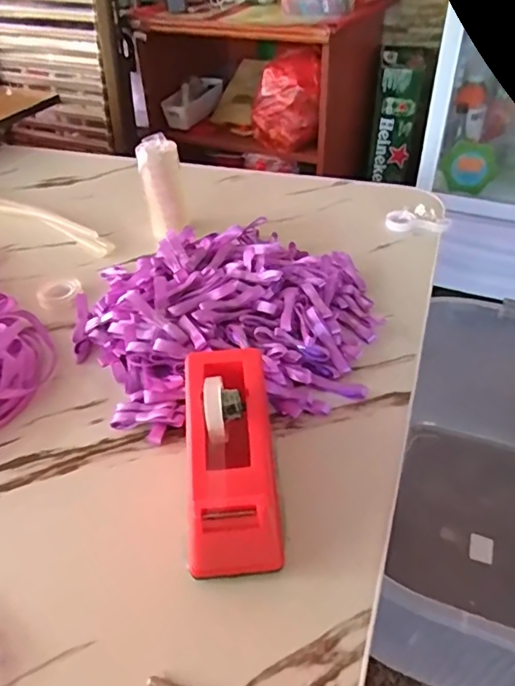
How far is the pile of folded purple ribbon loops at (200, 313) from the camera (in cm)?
51.5
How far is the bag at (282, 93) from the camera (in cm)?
152.3
